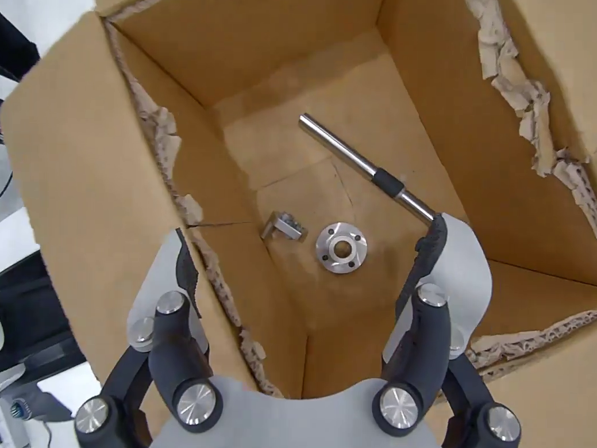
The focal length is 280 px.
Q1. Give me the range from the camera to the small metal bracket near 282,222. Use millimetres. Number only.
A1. 295

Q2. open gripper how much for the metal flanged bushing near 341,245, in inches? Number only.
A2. 2.2

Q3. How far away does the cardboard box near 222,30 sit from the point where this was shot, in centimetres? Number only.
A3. 21.7

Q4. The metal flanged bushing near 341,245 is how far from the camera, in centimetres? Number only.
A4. 29.7

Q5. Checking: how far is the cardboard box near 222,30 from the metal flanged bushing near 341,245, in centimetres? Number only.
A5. 22.3

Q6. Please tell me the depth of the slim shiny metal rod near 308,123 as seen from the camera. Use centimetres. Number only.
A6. 30.5

